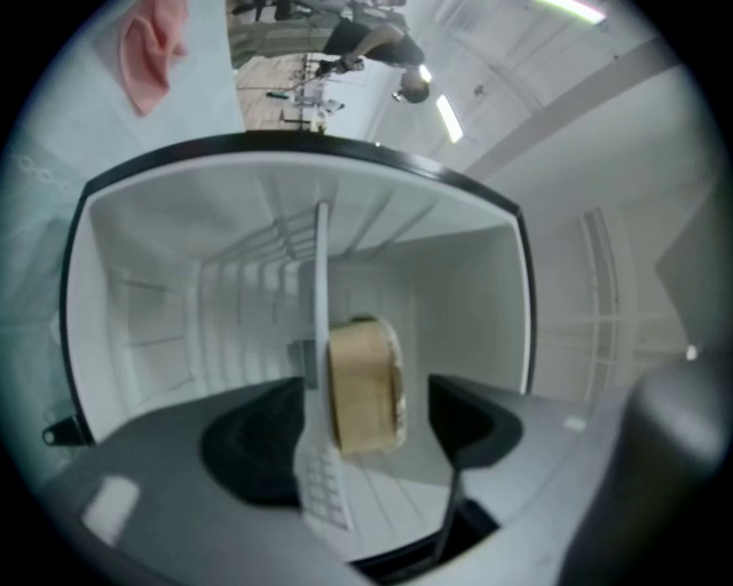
> Tell me the distance from the viewpoint to the container @ (x=364, y=388).
10.3 centimetres
> Is the spot at pixel (x=355, y=362) at less than 20 centimetres from the camera? Reply YES or NO.
YES
> Please identify which of the spot at pixel (x=501, y=224) and the spot at pixel (x=246, y=365) is nearest the camera.
the spot at pixel (x=501, y=224)
> Distance of the container @ (x=364, y=388) relative to the spot at pixel (x=222, y=278)?
27.3 centimetres
